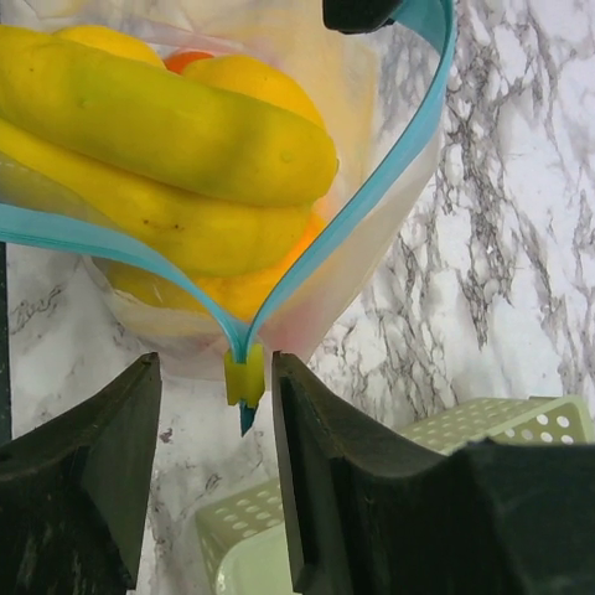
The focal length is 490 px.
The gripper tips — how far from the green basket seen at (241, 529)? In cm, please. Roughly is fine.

16 centimetres

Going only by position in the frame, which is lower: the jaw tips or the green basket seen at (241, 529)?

the green basket seen at (241, 529)

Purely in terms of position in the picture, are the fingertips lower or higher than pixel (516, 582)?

higher

